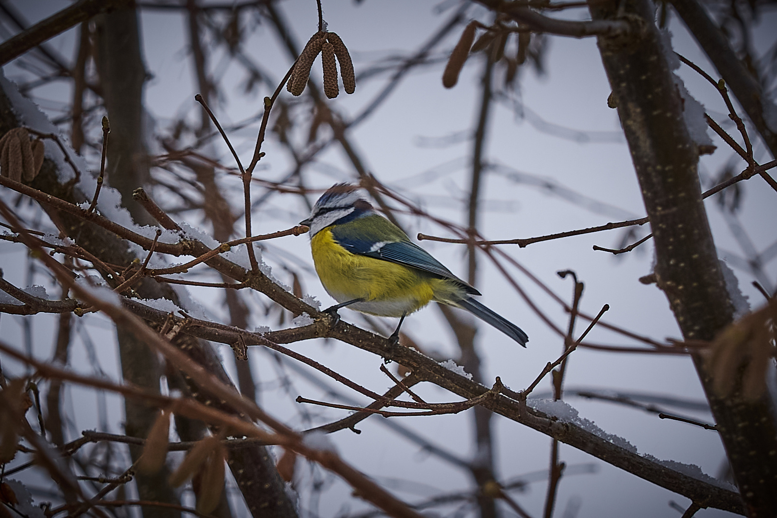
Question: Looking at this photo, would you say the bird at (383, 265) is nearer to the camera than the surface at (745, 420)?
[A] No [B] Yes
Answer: [A] No

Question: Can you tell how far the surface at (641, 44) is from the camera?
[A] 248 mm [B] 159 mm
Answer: [B] 159 mm

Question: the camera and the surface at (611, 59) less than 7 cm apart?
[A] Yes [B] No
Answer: [B] No

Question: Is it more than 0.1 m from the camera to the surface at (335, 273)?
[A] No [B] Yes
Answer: [B] Yes

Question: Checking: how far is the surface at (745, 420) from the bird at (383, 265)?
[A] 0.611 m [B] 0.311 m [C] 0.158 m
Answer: [C] 0.158 m

